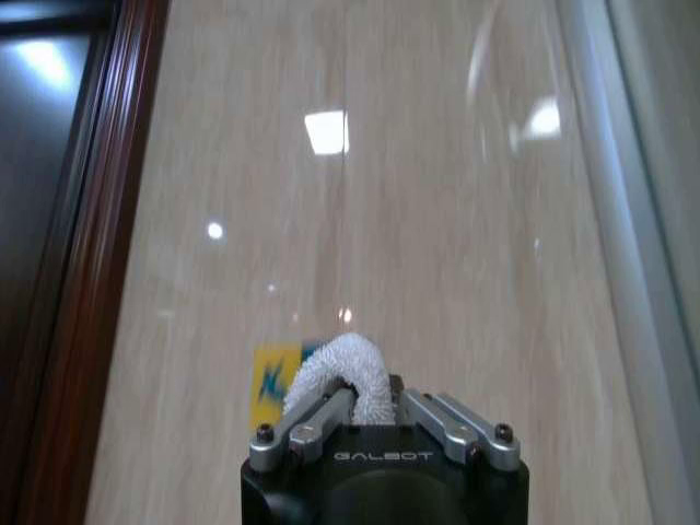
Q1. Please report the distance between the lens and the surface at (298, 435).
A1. around 5.1 in

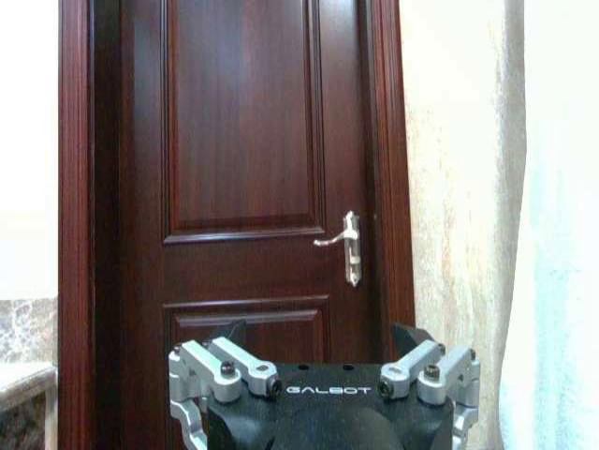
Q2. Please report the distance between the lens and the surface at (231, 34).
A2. around 33.9 in

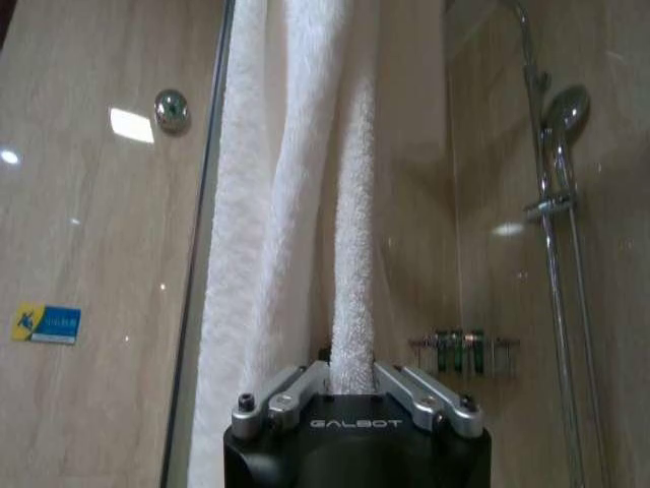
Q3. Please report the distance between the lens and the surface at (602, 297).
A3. around 29.8 in

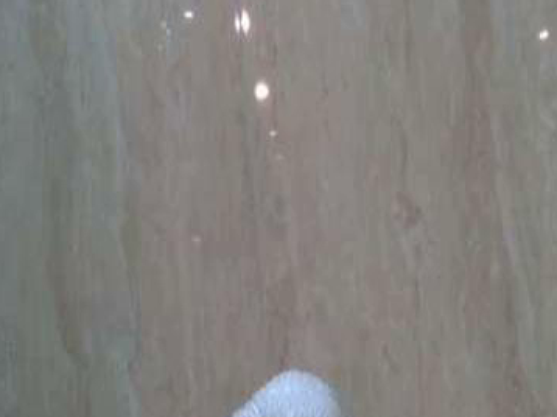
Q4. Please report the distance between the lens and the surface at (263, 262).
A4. around 15.0 in

